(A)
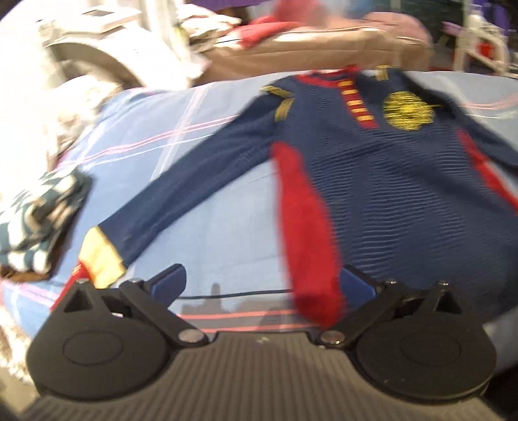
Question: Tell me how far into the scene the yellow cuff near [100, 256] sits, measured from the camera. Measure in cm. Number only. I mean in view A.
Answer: 25.4

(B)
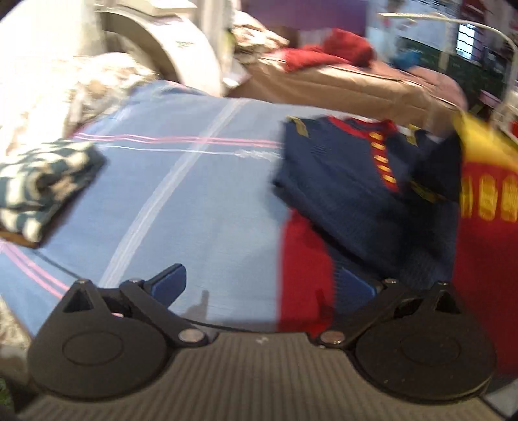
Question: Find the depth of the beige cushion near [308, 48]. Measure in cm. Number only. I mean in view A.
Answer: 96.0

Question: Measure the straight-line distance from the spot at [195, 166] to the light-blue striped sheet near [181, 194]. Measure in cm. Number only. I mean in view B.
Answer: 6.7

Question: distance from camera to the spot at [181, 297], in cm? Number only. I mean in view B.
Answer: 21.7

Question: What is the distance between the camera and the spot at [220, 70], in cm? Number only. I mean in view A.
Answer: 107.7

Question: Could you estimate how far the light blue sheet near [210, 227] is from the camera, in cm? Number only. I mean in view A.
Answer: 28.1

